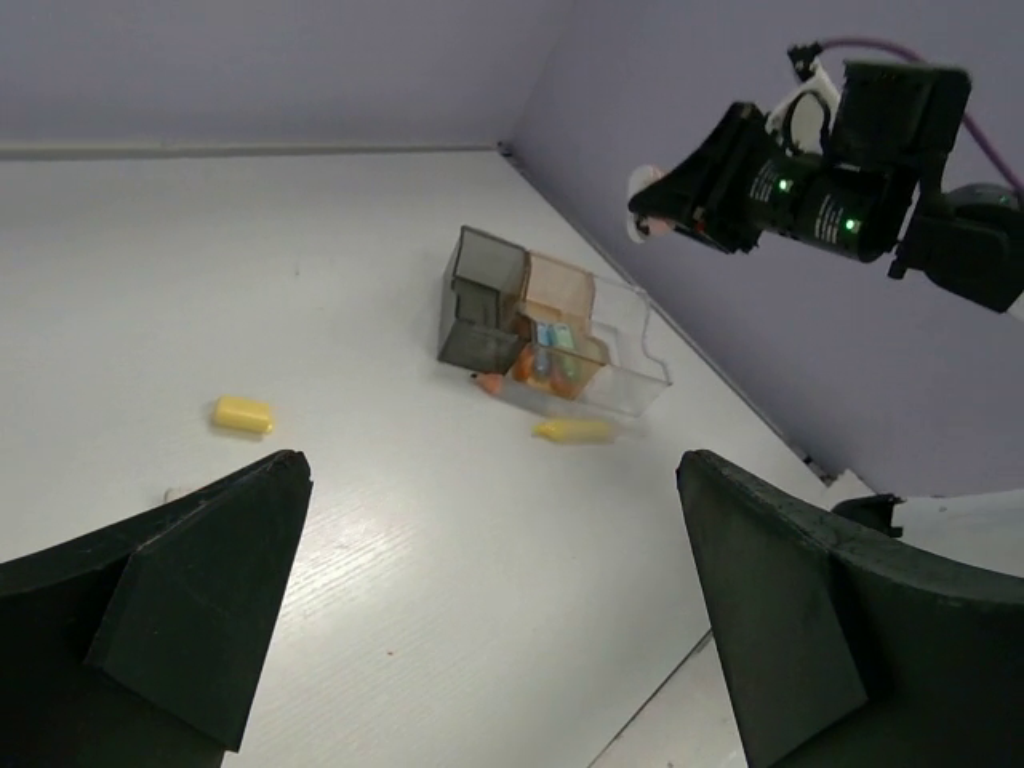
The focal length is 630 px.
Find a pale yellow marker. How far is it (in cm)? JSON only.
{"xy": [236, 412], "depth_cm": 47.3}
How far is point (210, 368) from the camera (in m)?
0.507
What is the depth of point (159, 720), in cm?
9.0
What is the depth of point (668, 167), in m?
0.870
